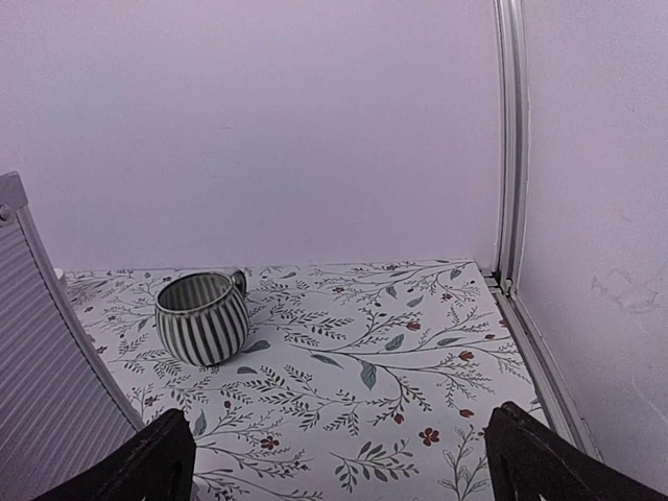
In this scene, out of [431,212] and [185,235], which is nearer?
[431,212]

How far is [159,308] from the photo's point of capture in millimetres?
317

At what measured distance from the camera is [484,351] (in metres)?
0.327

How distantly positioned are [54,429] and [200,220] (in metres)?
0.479

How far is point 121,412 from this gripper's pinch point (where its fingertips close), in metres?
0.118

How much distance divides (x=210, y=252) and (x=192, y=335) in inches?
10.98

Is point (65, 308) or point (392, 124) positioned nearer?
point (65, 308)

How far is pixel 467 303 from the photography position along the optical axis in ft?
1.341

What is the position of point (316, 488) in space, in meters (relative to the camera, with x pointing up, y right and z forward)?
(-0.171, -0.014, 0.214)

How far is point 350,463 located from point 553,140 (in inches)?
15.19

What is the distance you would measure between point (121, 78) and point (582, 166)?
2.144 feet

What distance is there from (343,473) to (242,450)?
3.31 inches

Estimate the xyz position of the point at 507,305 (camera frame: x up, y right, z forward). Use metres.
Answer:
(-0.079, 0.239, 0.453)

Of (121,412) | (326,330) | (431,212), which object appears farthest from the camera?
(431,212)

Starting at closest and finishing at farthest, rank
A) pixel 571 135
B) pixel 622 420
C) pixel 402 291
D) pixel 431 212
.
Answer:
pixel 622 420 → pixel 571 135 → pixel 402 291 → pixel 431 212

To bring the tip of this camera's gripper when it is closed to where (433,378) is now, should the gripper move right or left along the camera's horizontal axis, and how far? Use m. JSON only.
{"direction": "right", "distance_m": 0.089}

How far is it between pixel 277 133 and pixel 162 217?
0.820 feet

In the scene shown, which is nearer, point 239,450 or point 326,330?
point 239,450

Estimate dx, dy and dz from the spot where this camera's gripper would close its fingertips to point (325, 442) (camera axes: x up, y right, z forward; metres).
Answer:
(-0.101, -0.010, 0.161)

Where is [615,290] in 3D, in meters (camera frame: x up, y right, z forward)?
(-0.036, 0.240, 0.239)

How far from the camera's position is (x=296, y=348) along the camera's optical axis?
0.370 m

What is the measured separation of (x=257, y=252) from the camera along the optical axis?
22.01 inches

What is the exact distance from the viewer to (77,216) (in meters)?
0.579

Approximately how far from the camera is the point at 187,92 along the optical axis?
18.50 inches

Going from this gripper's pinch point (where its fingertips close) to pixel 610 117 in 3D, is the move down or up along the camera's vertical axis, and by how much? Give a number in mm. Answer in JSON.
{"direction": "up", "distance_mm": 163}

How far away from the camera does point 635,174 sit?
0.204 m

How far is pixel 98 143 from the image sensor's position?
51.6 centimetres
